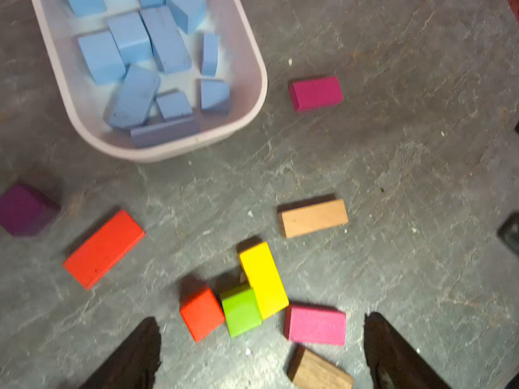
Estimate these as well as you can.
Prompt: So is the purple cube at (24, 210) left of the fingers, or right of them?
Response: Left, as far as I can tell.

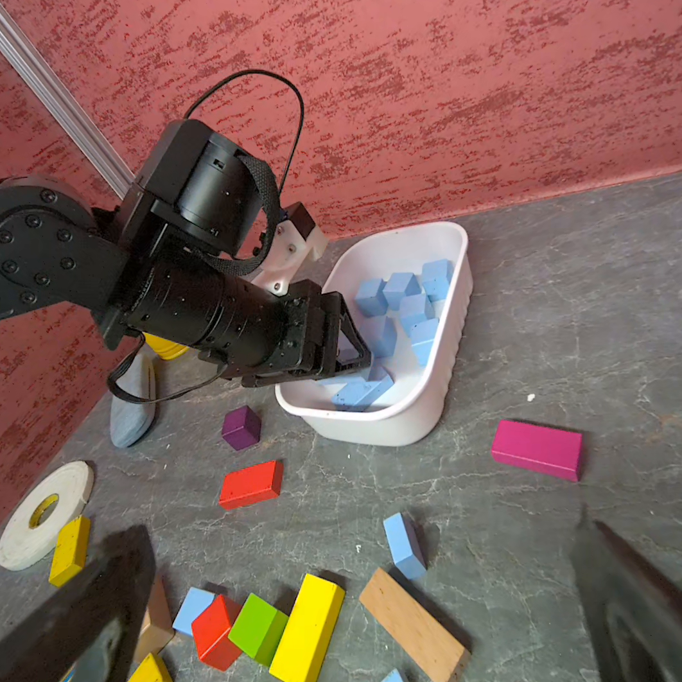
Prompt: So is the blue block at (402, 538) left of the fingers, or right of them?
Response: Right, as far as I can tell.

